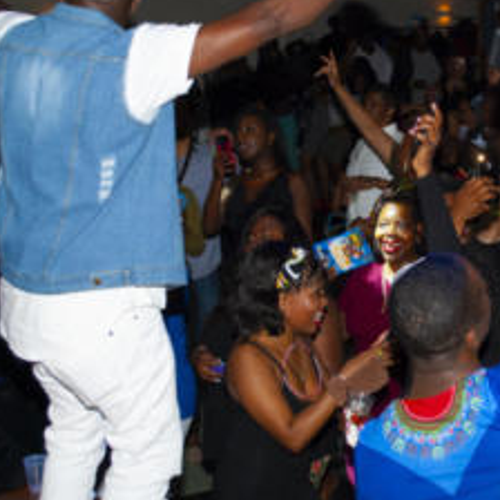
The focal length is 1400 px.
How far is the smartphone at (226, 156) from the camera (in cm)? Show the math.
Edges: (220, 134), (233, 173)
True span parallel to the image plane ≈ 17.4 cm
Apparent span = √((233 - 220)² + (173 - 134)²) = 41 px
Distance = focal length × true span / apparent span = 1400 × 17.4 / 41 = 594.1 cm
